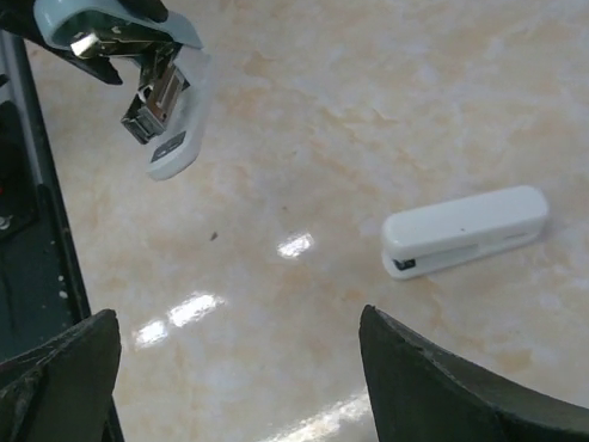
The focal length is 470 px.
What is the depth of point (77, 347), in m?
0.109
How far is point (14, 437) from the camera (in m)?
0.079
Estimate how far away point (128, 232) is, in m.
0.443
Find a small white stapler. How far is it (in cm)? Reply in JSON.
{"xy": [427, 239], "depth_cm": 29.0}
